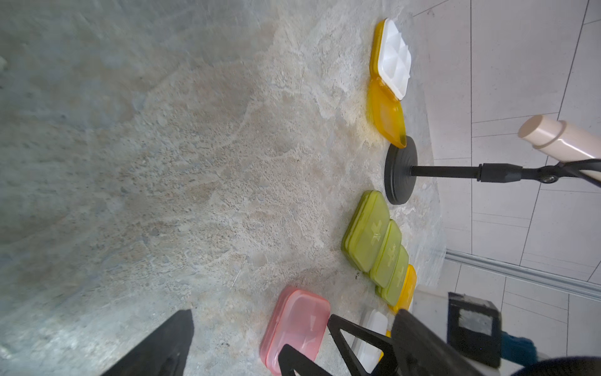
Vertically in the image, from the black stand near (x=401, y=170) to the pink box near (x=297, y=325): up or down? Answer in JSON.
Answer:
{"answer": "down"}
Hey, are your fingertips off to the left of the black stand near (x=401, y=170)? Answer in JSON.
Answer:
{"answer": true}
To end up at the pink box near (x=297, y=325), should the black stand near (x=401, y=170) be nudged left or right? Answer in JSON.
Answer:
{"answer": "left"}
